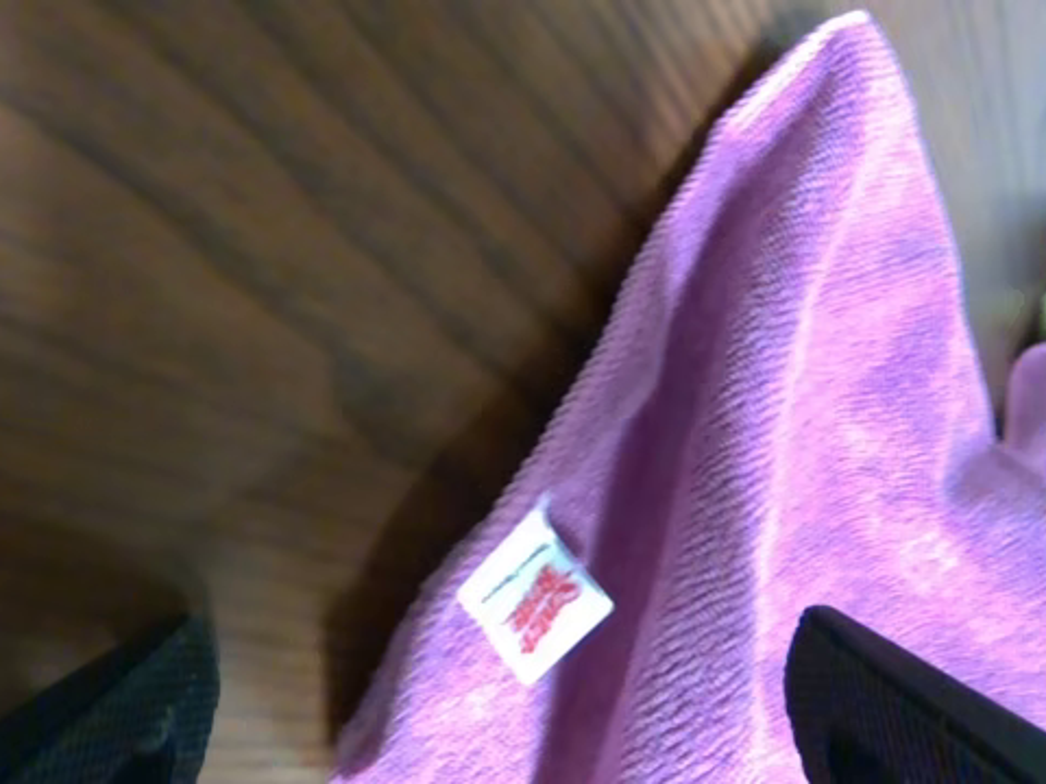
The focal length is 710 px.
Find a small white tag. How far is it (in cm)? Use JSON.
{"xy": [532, 597], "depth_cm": 13.2}
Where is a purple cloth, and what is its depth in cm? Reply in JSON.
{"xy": [770, 460], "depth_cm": 14.0}
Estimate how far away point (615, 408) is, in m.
0.141
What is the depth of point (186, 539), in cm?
9.4
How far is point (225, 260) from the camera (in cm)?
8.9
